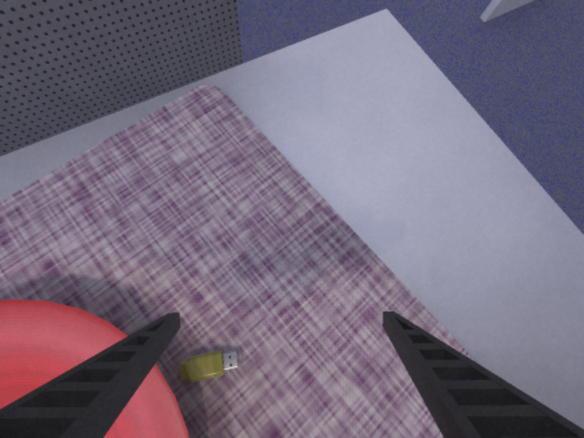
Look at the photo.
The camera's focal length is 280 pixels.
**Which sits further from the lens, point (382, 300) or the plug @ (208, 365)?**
Point (382, 300)

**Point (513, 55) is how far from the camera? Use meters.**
1.305 m

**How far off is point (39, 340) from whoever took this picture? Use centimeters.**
12.8 cm

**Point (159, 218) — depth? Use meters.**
0.163 m

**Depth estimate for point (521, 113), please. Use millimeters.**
1204 mm

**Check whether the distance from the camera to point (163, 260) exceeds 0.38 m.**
No

